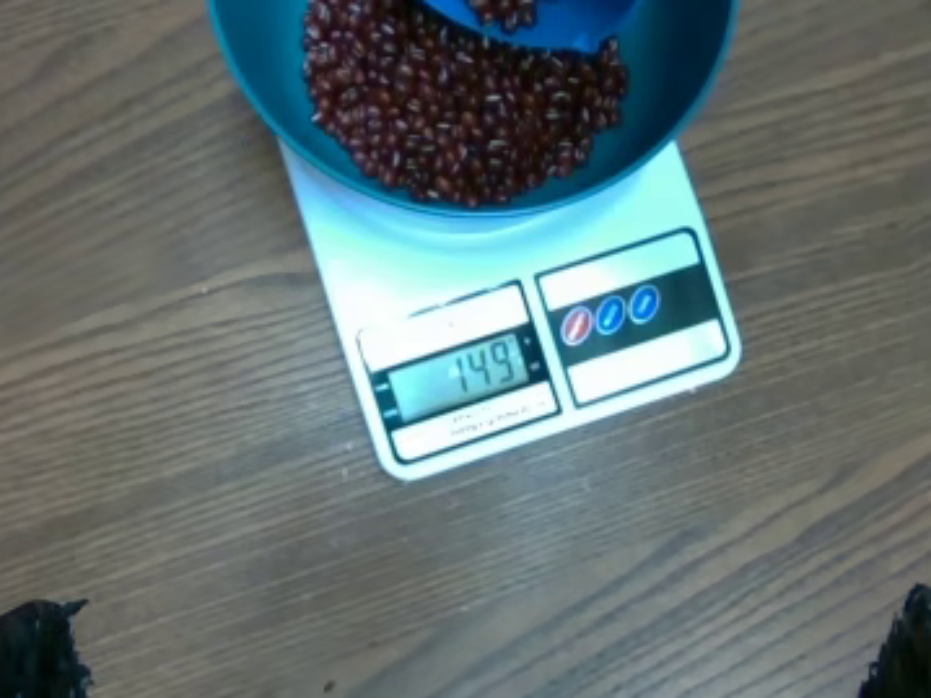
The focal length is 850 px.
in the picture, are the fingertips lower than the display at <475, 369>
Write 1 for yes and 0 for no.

1

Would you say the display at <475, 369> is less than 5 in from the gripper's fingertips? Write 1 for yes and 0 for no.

0

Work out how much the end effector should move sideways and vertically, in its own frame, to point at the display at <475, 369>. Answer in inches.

0.2 in left; 3.1 in down

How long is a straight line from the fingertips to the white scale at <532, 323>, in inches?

approx. 9.7 in

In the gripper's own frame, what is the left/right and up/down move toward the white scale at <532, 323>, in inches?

0.6 in right; 2.5 in down

